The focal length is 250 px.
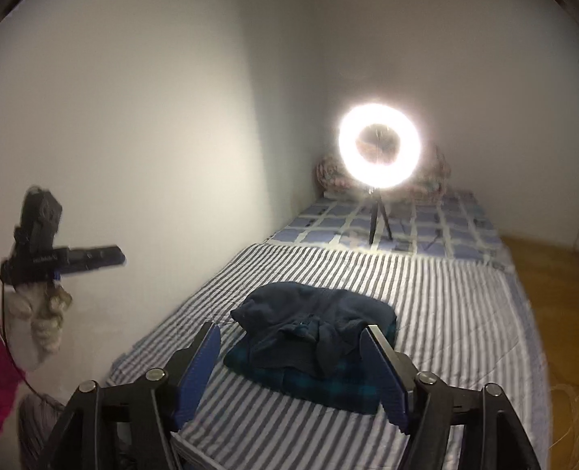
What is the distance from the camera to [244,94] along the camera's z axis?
2.838 feet

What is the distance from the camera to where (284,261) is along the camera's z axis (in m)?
0.818

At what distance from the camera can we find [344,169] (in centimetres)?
132.8

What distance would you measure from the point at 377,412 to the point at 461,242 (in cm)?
74.5

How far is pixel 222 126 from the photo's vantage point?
2.554 feet

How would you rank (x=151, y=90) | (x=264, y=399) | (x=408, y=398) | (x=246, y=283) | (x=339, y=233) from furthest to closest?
1. (x=339, y=233)
2. (x=246, y=283)
3. (x=151, y=90)
4. (x=264, y=399)
5. (x=408, y=398)

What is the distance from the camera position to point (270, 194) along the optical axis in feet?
3.572

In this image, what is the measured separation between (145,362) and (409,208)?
1.261 metres

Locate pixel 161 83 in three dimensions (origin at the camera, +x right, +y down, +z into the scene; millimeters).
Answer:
(-348, -432, 533)

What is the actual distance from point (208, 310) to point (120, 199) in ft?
1.207

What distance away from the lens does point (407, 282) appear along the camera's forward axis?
0.628 meters

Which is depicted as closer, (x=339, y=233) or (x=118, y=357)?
(x=118, y=357)

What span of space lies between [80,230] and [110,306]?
0.192 m

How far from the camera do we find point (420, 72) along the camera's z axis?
119.4 cm

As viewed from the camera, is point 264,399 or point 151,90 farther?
point 151,90

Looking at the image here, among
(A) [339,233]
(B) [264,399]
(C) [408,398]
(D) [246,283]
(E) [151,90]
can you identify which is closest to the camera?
(C) [408,398]

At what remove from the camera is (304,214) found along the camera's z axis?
1.261 m

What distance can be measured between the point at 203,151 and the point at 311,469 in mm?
835

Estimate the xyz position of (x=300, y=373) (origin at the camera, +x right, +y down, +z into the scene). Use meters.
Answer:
(0.020, 0.231, 0.371)

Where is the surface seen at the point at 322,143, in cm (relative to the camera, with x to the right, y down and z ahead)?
(20.9, -58.0, 148.6)

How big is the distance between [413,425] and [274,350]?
36.9 cm

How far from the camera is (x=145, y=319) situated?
549mm
